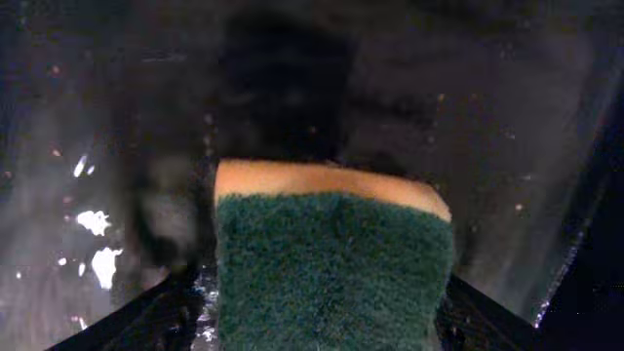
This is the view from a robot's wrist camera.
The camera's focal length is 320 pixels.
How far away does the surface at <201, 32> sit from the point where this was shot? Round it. 8 cm
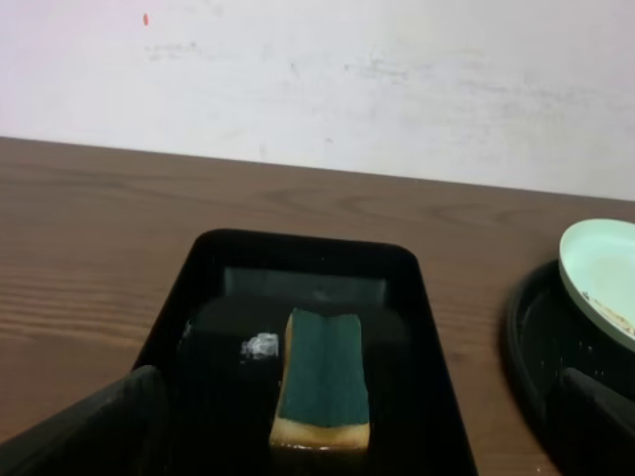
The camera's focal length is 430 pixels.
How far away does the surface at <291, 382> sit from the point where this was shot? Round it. 28 cm
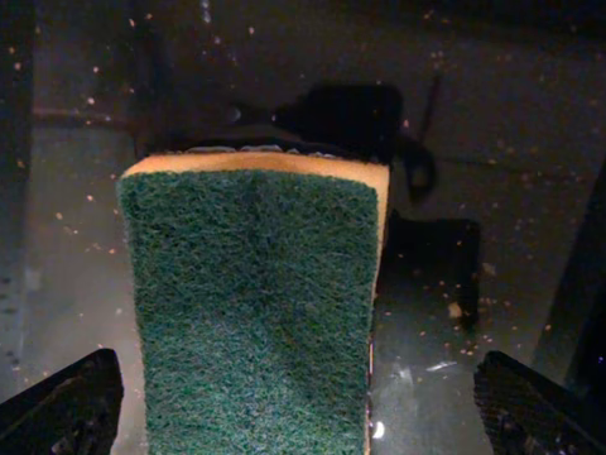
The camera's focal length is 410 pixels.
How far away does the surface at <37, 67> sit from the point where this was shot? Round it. 10 cm
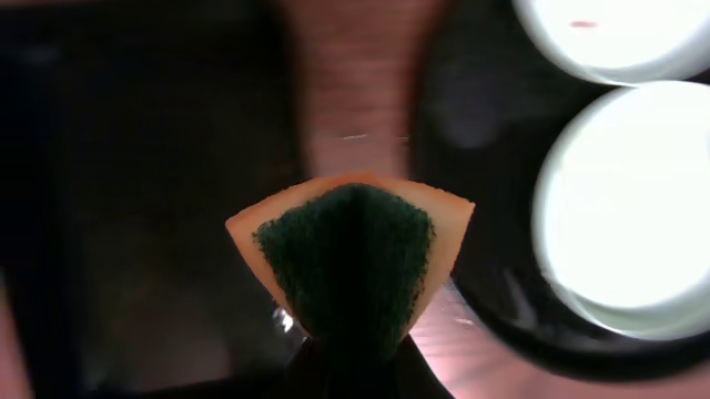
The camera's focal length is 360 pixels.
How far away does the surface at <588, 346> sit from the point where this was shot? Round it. 29 cm
